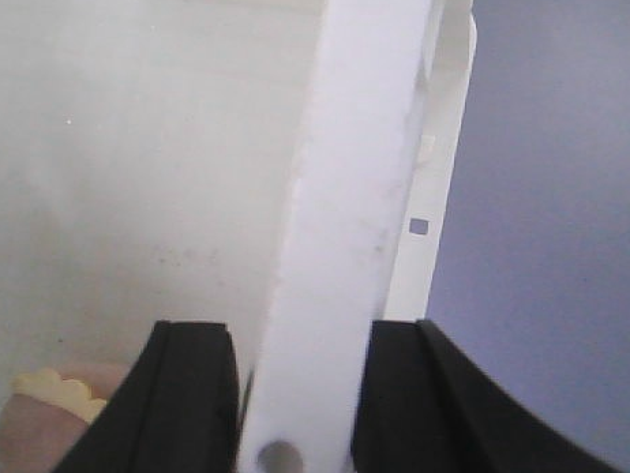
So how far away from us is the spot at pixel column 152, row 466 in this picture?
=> 7.7 centimeters
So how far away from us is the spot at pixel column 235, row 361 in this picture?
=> 11.1 centimeters
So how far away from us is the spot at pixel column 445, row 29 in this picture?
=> 25.0 centimeters
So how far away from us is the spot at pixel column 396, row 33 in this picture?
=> 9.0 centimeters
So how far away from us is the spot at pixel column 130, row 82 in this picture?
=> 34.2 centimeters
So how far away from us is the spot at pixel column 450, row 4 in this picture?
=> 23.5 centimeters
